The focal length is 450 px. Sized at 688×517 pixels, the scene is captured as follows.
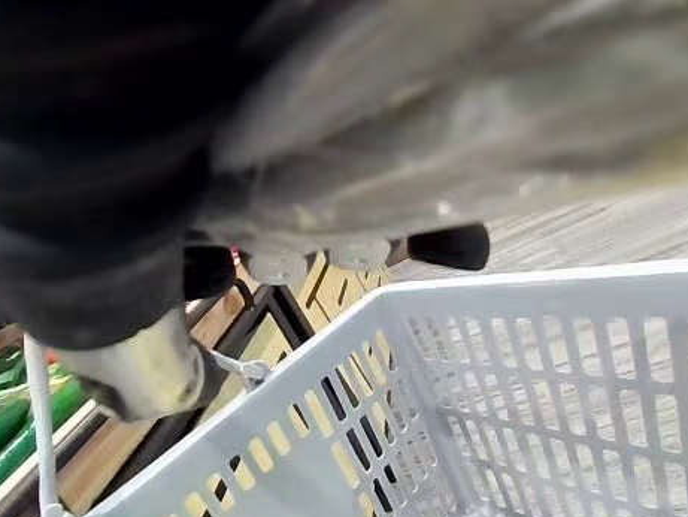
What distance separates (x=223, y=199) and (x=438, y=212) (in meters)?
0.032

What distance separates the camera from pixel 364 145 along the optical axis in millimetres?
61

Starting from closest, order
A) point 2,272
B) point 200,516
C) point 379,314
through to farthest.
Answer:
1. point 2,272
2. point 200,516
3. point 379,314

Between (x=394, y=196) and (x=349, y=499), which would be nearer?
(x=394, y=196)

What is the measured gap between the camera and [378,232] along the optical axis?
0.072 metres

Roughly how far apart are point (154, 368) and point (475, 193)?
6.3 cm

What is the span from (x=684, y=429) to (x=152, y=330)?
24.9 centimetres

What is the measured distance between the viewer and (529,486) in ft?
0.962

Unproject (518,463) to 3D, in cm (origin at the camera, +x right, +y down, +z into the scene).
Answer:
(10.8, 12.8, 29.2)

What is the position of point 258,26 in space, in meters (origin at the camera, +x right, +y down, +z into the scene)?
(-0.010, -0.026, 0.053)

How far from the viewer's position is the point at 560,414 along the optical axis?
0.861ft

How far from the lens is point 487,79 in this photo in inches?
2.22

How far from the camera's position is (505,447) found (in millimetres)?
292

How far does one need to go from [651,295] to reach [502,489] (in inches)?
6.73

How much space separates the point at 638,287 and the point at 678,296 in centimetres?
1.4

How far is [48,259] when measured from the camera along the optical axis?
5.5cm

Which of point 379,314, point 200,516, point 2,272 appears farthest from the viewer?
point 379,314

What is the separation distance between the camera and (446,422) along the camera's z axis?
314 millimetres

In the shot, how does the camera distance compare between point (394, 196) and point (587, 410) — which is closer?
point (394, 196)

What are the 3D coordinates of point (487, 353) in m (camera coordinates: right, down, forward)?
(0.083, 0.056, 0.278)

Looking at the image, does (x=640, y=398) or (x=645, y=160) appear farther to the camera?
(x=640, y=398)

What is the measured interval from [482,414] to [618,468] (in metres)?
0.071

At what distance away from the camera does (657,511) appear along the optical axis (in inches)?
9.61
